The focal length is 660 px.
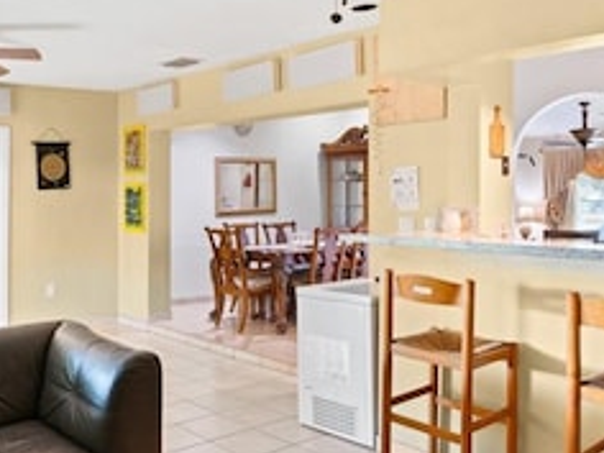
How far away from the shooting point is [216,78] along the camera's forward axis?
5.48 meters

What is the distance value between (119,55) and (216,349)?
8.37 ft

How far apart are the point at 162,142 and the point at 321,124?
3.07 m

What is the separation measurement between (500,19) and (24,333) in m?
2.52

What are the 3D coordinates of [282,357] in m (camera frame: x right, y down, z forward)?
(-0.22, 1.02, 5.38)

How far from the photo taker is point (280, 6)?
3776 mm

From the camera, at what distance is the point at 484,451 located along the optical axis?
3.33 metres

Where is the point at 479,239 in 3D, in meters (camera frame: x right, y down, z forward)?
(0.77, 0.05, 3.31)

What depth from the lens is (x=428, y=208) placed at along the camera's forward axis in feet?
11.7

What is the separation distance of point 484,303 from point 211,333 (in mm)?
3339

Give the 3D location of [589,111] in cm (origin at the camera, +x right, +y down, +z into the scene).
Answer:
(234, -101, 623)

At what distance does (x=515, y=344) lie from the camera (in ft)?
10.4

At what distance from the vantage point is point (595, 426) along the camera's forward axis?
9.93ft

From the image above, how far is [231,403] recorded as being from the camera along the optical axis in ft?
14.3

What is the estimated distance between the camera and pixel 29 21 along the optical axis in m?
3.73

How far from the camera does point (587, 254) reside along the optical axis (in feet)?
9.56

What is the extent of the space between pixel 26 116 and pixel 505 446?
4881mm

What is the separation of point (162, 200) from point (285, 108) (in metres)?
2.07
